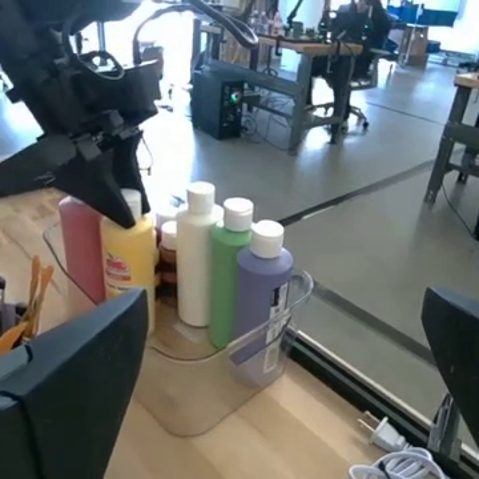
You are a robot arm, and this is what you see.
> To remove the red bottle at column 79, row 217 from the shot by discarding one half, right or left, which half goes?
Left
> From the camera's view, which way, left or right, would the red bottle at column 79, row 217 need to slide to meet the gripper?
Right
